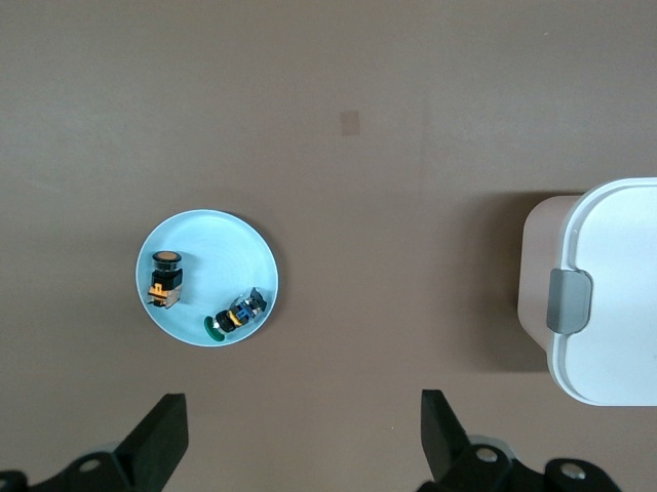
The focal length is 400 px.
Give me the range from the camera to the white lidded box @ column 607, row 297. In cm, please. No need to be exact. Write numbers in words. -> Thirty-eight centimetres.
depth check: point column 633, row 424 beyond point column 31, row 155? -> Yep.
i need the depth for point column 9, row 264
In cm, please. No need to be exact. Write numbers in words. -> Fifty-three centimetres.
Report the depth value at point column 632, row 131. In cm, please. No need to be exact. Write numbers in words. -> Fifty-one centimetres.
